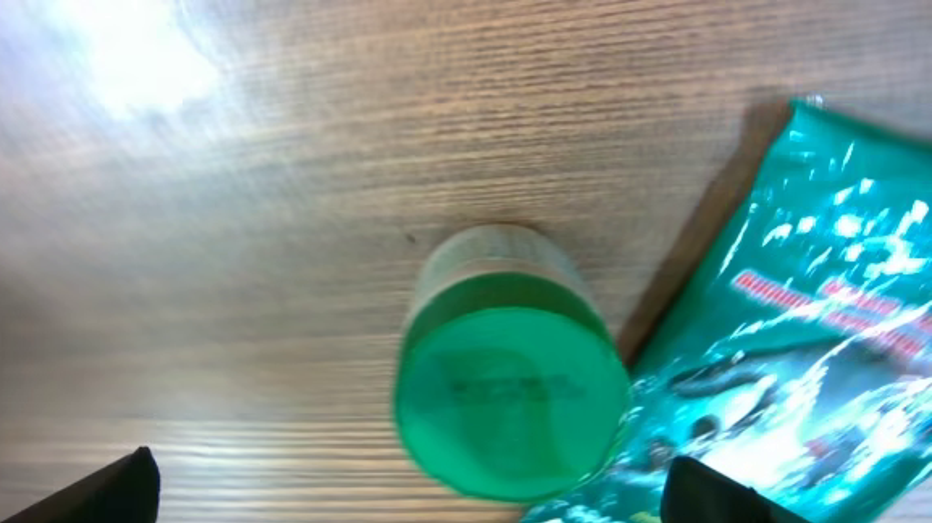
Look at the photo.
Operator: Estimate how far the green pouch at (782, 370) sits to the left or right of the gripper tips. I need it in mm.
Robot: 144 millimetres right, roughly.
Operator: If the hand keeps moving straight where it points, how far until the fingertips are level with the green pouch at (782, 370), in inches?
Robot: I'd say 3.9 inches.
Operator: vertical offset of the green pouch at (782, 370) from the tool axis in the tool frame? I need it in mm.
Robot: It's 42 millimetres down.
